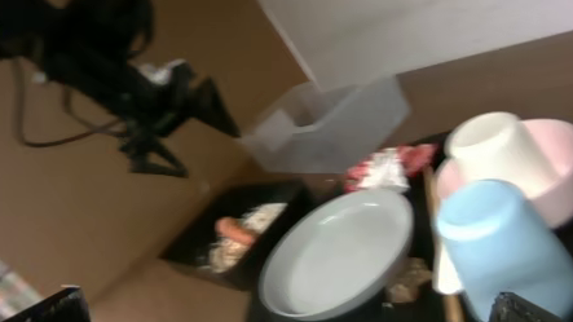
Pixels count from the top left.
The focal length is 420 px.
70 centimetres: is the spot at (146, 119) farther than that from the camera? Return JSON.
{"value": false}
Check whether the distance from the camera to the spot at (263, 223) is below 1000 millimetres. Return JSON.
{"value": true}
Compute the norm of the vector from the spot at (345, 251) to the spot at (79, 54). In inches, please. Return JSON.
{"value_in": 13.7}
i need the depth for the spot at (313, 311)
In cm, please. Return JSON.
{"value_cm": 42.0}
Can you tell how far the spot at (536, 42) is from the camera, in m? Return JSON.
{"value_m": 0.616}
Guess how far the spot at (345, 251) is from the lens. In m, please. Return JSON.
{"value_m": 0.468}
